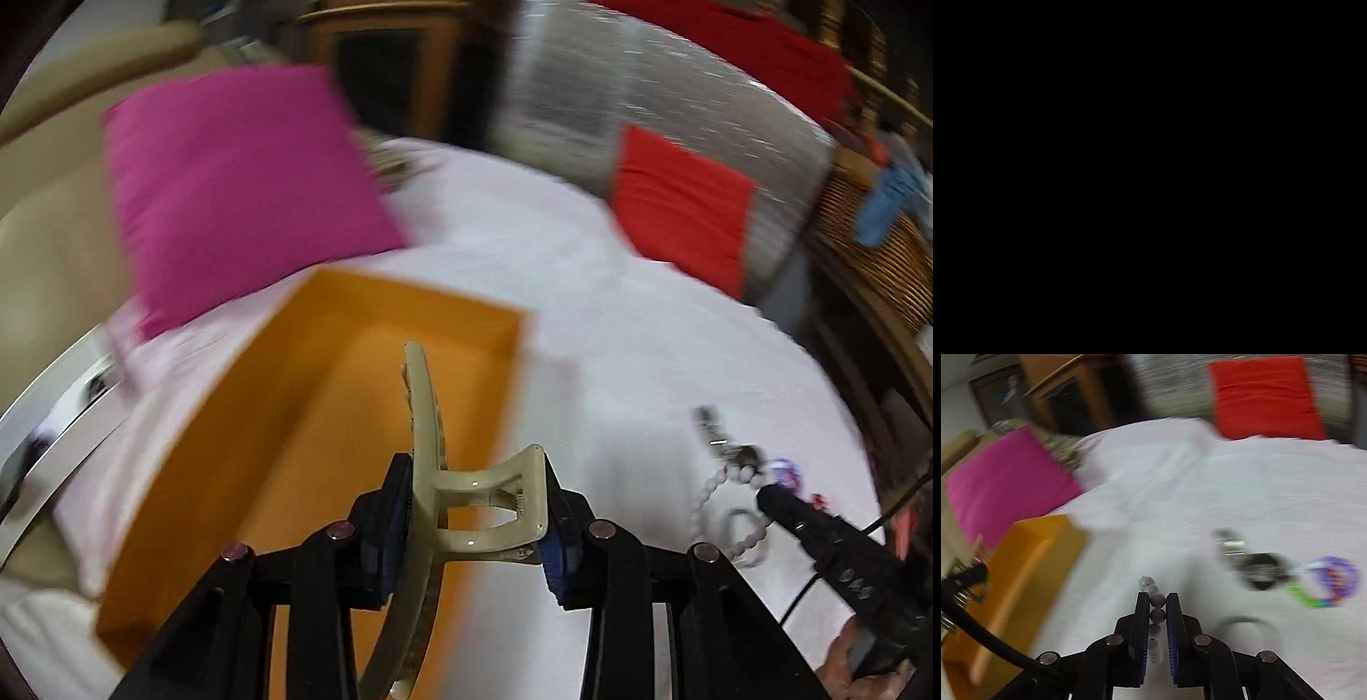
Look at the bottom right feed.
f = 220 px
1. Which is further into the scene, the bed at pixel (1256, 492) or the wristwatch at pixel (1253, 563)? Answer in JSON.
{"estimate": "bed"}
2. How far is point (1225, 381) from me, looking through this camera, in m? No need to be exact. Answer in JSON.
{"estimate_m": 0.66}
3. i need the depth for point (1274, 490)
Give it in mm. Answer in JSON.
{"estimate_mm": 322}
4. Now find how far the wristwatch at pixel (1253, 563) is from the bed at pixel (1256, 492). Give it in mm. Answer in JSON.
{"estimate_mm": 168}
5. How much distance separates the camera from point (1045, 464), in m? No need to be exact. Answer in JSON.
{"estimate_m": 0.56}
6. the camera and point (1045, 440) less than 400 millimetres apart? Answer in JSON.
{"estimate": false}
